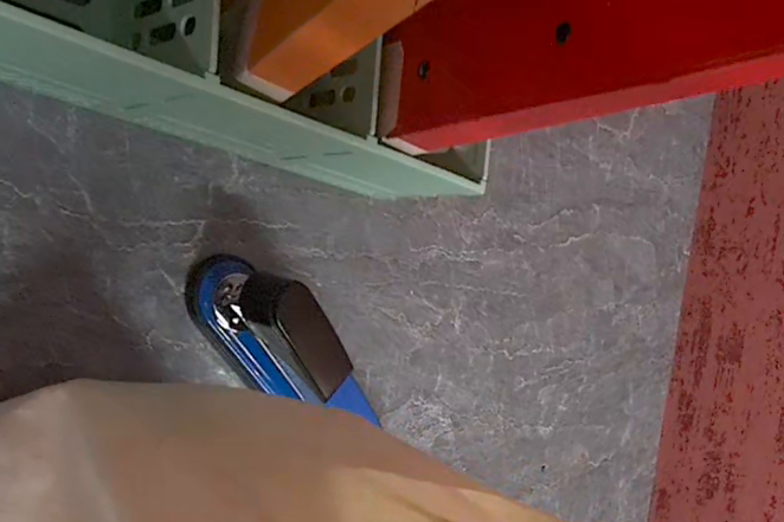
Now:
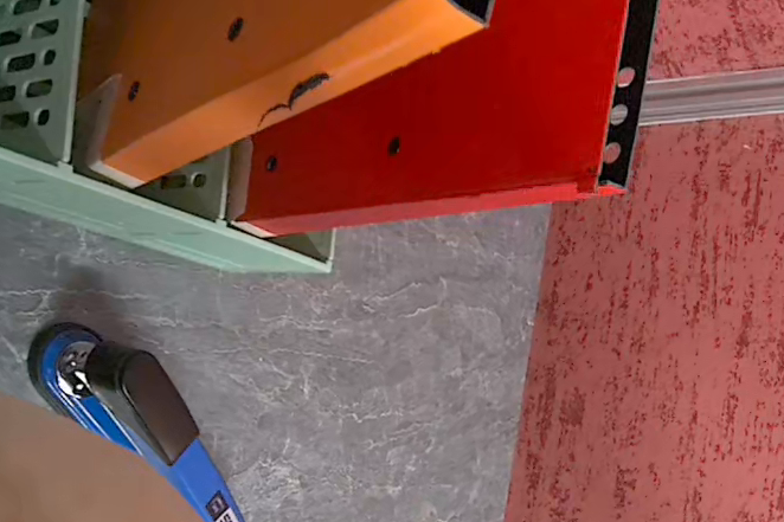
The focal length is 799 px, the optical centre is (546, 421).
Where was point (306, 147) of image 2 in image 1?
[461, 47]
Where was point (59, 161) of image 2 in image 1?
[206, 72]
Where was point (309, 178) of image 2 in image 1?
[465, 81]
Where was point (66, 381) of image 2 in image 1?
[223, 316]
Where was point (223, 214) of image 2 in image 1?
[373, 130]
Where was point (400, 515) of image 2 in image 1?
[552, 457]
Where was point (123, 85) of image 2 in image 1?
out of view
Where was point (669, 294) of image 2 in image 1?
out of view
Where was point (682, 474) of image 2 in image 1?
out of view
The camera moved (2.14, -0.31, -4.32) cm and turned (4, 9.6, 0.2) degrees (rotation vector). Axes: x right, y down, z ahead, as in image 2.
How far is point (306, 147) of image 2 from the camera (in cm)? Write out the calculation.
Match in image 1: (461, 47)
Lens distortion: small, but non-square pixels can throw off triangulation
Depth by eye: about 38.4 cm
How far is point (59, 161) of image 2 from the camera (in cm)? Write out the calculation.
Match in image 1: (206, 72)
Lens distortion: small, but non-square pixels can throw off triangulation
Depth by eye: about 33.4 cm
